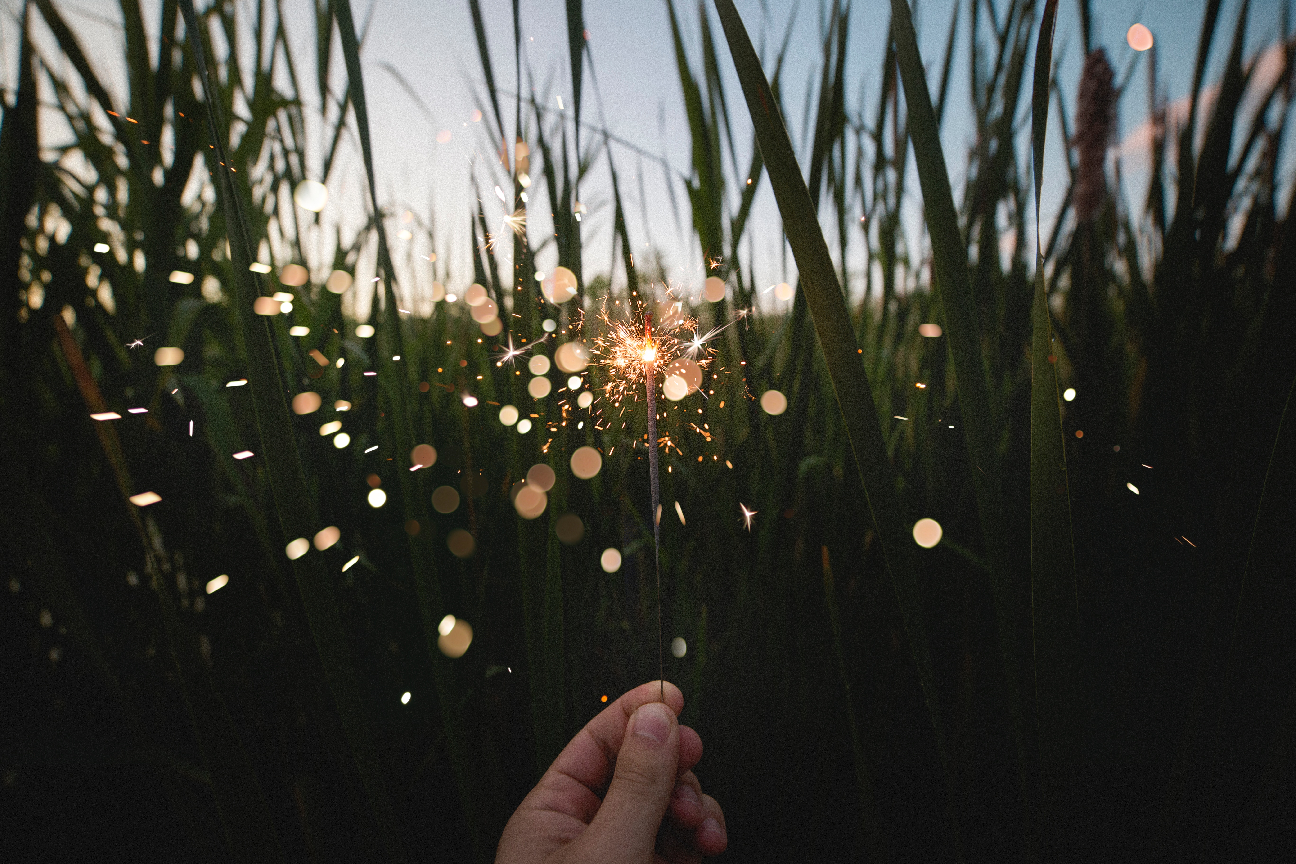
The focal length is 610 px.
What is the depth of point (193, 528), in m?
0.52
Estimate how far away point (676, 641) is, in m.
0.49
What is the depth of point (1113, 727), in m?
0.44
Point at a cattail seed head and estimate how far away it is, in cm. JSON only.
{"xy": [1093, 132], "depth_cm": 57.1}
